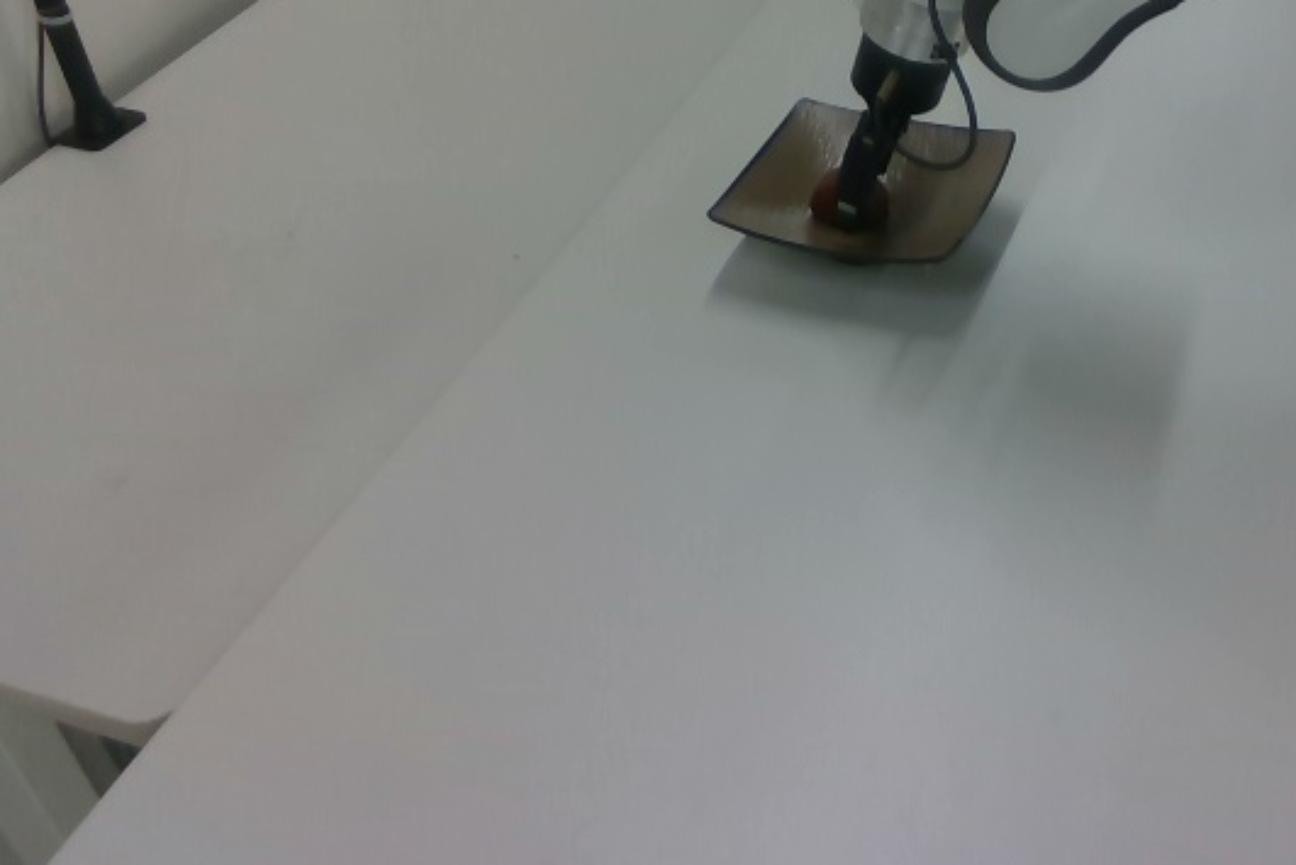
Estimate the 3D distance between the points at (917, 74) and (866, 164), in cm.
7.9
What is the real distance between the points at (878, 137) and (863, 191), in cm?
4.4
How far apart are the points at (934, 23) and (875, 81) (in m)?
0.074
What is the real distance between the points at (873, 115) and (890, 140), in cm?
3.3
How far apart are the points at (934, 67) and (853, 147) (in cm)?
8.6
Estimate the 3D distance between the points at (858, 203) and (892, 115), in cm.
7.3
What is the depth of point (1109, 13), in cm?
94.8
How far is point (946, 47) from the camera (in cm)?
109.5
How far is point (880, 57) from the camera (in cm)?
111.9
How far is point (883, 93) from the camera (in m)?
1.135
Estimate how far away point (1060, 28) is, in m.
0.954
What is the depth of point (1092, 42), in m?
0.961
